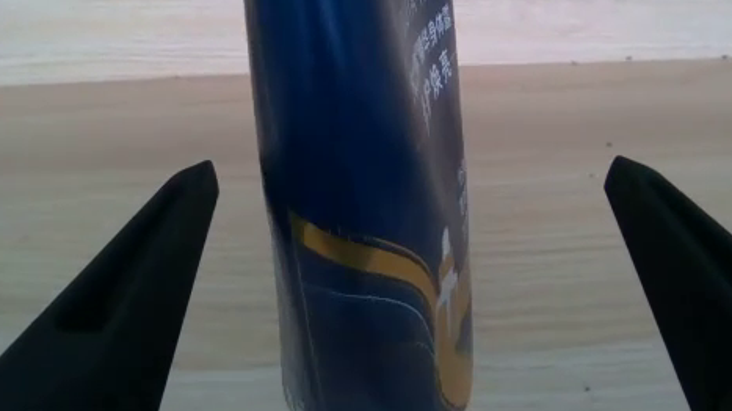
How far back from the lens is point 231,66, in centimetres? Around 45cm.
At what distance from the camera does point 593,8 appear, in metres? Around 0.43m.
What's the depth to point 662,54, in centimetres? Around 46cm.
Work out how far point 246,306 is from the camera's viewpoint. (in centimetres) Around 24cm.
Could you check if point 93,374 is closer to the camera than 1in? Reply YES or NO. NO.
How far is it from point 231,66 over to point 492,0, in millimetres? Around 234mm.
